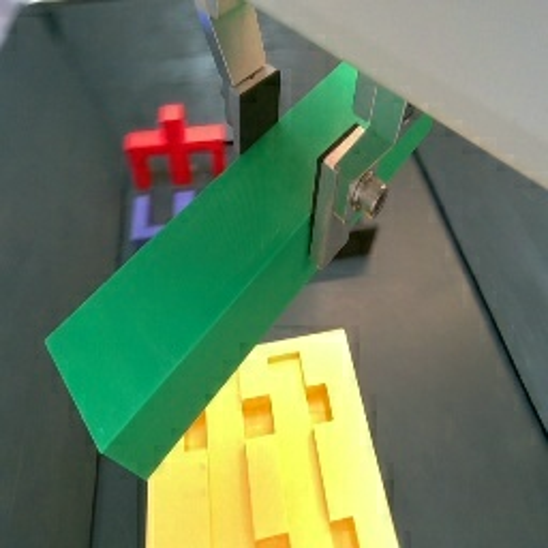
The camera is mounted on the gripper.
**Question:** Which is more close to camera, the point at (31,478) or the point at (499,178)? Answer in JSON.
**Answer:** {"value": "point at (31,478)"}

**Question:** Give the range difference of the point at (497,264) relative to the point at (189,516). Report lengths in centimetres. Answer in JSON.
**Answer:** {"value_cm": 20.8}

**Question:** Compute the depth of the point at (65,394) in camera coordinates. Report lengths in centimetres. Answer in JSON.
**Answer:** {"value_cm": 37.7}

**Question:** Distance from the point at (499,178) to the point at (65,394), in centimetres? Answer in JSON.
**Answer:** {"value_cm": 73.8}

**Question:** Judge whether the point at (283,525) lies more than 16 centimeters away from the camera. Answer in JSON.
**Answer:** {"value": true}

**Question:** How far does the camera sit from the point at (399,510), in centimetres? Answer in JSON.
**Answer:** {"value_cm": 36.8}

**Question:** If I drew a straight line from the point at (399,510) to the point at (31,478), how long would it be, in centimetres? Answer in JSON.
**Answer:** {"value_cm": 38.3}

